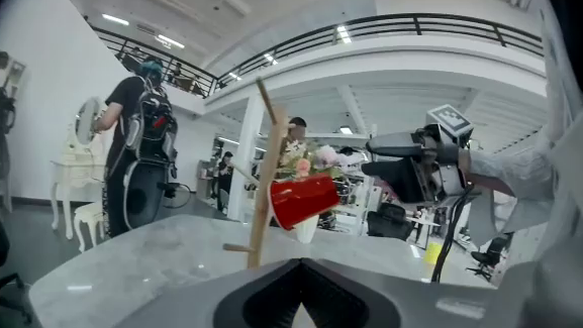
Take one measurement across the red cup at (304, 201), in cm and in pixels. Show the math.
Real size ~ 4.9 cm
Endpoints: (299, 180), (309, 217)
Size in the image = sqrt((309 - 299)**2 + (217 - 180)**2) = 38 px
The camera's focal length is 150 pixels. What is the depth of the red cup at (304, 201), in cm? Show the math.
Distance = focal length * real size / size in the image = 150 * 4.9 / 38 = 19.3 cm
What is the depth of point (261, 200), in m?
0.215
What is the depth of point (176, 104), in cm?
313.7
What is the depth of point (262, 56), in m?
2.883
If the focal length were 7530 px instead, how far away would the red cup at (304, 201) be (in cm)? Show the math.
Distance = focal length * real size / size in the image = 7530 * 4.9 / 38 = 971.0 cm
